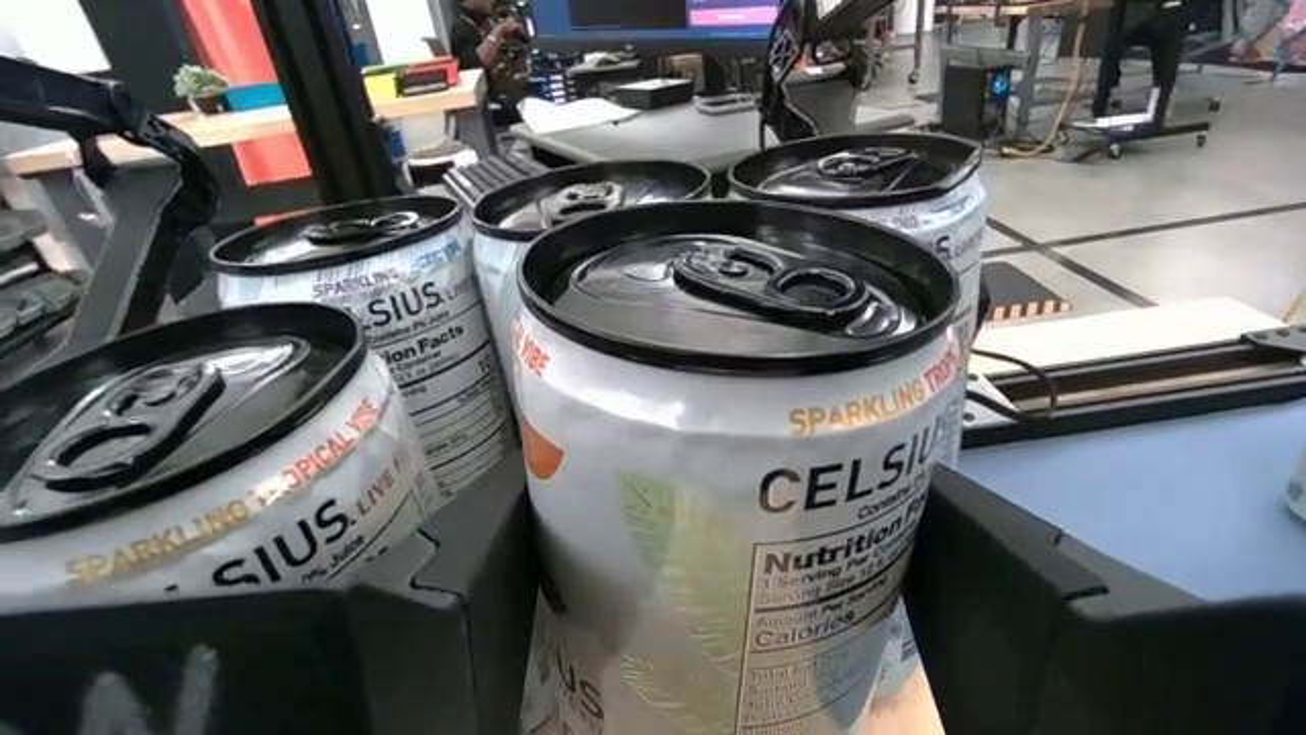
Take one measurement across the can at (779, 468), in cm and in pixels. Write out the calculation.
Real size ~ 4.8 cm
Opposite edges: (529, 468), (931, 468)
Size in the image = 931 - 529 = 402 px
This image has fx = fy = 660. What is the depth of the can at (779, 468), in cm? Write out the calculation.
Distance from the camera = focal length * real size / size in the image = 660 * 4.8 / 402 = 7.9 cm
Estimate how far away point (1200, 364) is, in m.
0.56
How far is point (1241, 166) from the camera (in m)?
3.55
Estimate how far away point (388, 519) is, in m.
0.09
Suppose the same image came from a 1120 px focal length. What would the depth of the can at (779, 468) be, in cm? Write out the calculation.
Distance from the camera = focal length * real size / size in the image = 1120 * 4.8 / 402 = 13.4 cm
